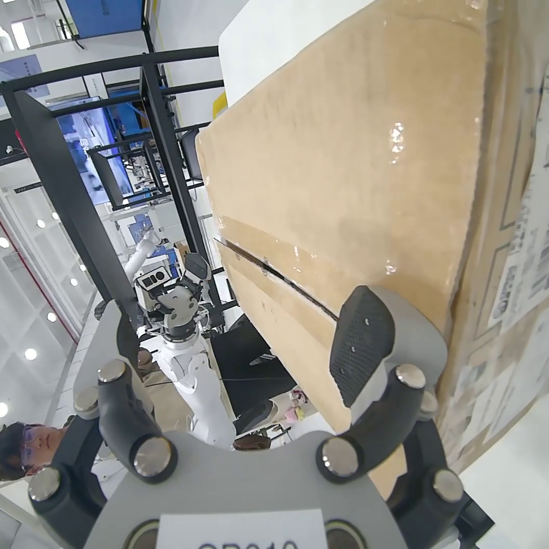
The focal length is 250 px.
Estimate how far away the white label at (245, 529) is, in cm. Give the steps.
True size ≈ 3.0 cm
Edge pixels: (158, 529), (324, 529)
Size in the image = 324 - 158 = 166 px
Depth = focal length × true size / size in the image = 250 × 3.0 / 166 = 4.5 cm
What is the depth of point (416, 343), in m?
0.075
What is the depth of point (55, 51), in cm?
238.1
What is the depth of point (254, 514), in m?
0.046
